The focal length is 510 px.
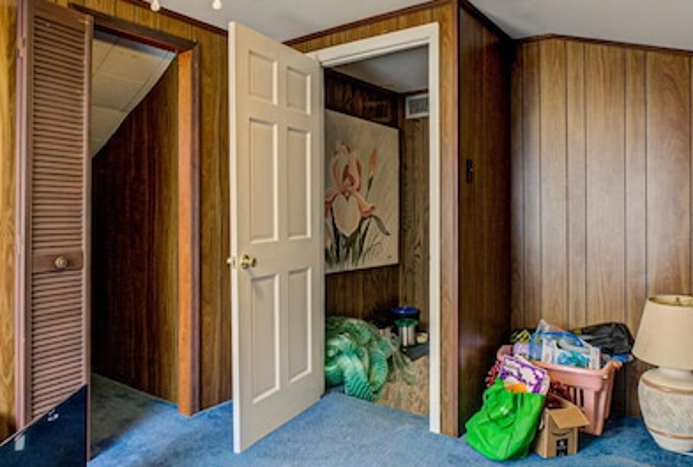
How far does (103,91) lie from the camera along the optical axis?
289 centimetres

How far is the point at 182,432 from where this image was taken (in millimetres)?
2569

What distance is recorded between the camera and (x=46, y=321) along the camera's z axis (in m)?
2.09

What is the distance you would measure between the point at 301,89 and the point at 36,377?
1.82 metres

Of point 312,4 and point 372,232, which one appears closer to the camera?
point 312,4

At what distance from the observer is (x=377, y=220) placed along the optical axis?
13.2 ft

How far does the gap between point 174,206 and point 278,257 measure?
755 mm

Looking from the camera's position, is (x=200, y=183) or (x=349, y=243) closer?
(x=200, y=183)

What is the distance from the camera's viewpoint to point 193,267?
2730 mm

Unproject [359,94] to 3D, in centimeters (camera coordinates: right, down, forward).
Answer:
(10, -107, 382)

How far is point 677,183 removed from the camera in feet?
8.56

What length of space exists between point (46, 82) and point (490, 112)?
213 centimetres

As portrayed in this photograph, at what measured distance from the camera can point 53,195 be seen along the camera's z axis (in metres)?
2.07

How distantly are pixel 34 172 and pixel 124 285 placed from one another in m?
1.38

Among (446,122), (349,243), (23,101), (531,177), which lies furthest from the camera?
(349,243)

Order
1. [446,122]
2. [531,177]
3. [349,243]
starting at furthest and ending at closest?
[349,243] → [531,177] → [446,122]

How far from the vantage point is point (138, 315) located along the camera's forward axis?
316 centimetres

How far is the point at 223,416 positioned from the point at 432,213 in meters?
1.54

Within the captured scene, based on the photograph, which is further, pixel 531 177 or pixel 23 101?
pixel 531 177

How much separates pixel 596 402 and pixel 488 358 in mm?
535

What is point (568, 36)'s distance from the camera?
2743 mm

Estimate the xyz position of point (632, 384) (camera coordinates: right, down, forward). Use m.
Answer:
(1.51, 0.79, 2.77)

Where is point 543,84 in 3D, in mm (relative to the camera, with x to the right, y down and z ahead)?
(1124, -860, 2858)
